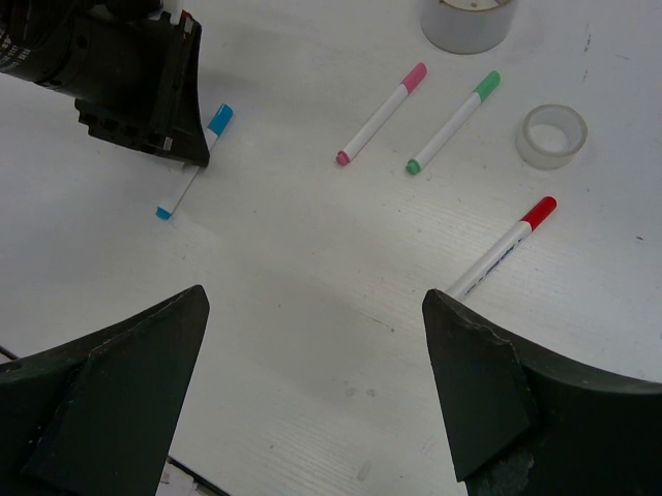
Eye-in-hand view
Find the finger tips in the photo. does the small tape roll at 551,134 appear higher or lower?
higher

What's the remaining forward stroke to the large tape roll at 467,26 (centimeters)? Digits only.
29.5

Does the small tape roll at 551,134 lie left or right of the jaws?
right

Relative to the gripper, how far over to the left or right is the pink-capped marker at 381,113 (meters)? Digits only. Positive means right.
0.049

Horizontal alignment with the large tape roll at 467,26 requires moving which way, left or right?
right

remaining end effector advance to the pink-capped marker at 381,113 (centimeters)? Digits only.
24.2

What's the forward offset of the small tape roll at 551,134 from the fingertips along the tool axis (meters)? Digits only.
0.213

